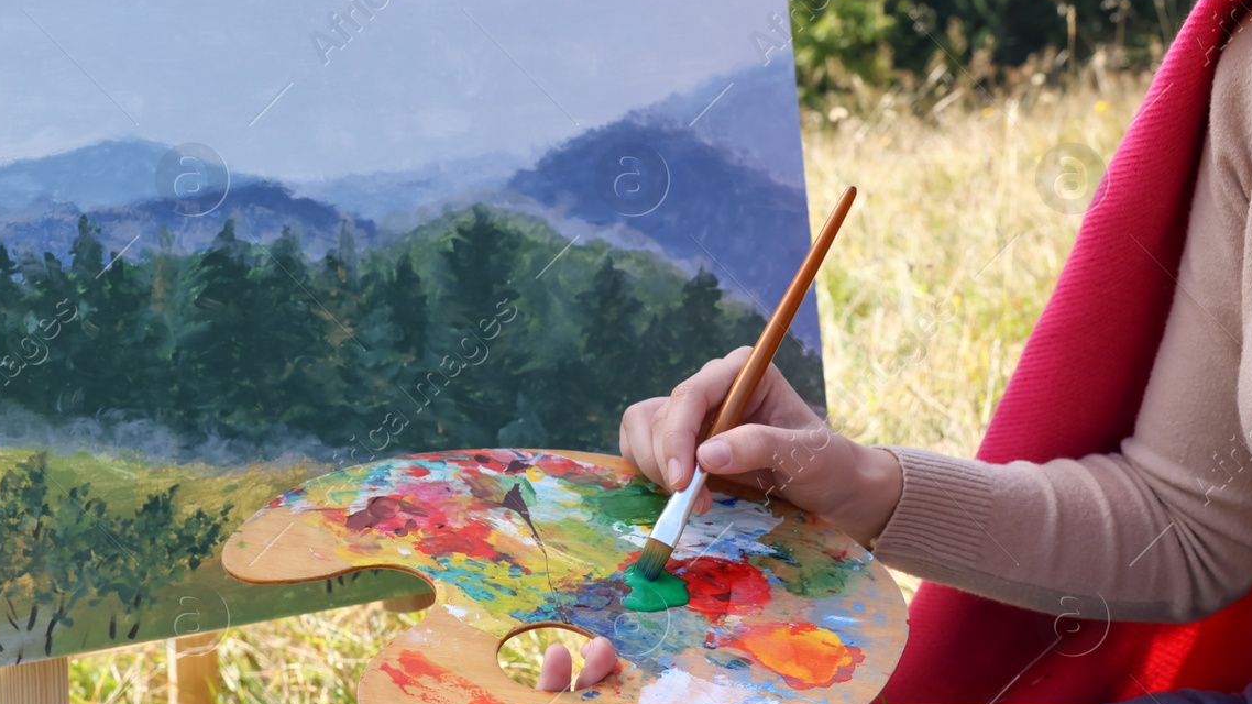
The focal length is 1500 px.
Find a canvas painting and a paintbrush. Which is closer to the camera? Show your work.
Canvas painting: at (227, 215), depth ≈ 93.8 cm
Paintbrush: at (743, 393), depth ≈ 83.4 cm
Comparison: 83.4 < 93.8
Closer: paintbrush
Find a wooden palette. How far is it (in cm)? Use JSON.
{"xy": [571, 572], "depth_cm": 80.4}
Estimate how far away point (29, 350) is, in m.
0.899
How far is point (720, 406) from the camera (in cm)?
86.9
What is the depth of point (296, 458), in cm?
96.7
